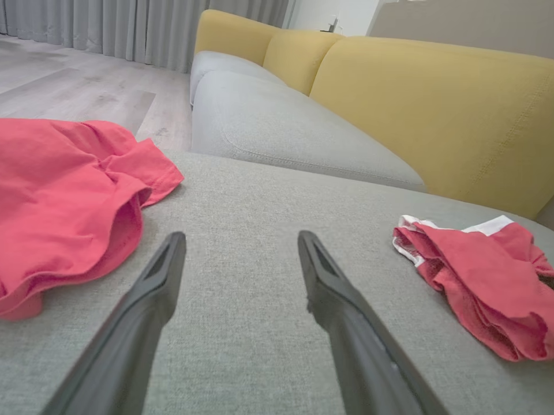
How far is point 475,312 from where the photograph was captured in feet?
0.745

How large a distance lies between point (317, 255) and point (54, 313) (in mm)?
145

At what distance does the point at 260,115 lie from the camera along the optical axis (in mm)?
747

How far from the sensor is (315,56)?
5.303 feet

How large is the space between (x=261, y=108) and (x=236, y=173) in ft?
1.704

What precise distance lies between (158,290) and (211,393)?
0.091 m

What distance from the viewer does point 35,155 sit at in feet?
0.620

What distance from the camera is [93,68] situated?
7.431 ft

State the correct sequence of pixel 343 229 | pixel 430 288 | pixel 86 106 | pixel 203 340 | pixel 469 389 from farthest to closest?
1. pixel 86 106
2. pixel 343 229
3. pixel 430 288
4. pixel 469 389
5. pixel 203 340

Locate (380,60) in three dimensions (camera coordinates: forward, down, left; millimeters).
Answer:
(1117, -551, -385)

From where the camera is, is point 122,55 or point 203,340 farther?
point 122,55

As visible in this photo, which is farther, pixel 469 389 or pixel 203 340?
pixel 469 389

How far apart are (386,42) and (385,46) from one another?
6.7 centimetres

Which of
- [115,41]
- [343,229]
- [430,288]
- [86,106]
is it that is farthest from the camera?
[115,41]

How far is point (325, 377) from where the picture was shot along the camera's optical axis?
0.521 ft

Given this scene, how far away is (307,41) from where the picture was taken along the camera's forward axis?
1.749 m

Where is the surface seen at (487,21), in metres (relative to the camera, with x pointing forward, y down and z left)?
(1.097, -0.676, -0.761)

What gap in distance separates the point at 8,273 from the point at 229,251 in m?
0.138

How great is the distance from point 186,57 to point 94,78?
149.1 cm

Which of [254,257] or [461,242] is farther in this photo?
[461,242]

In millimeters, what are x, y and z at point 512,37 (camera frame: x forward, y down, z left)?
(1010, -569, -782)

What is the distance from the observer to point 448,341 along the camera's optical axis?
210 mm

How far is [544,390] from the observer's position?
203 millimetres
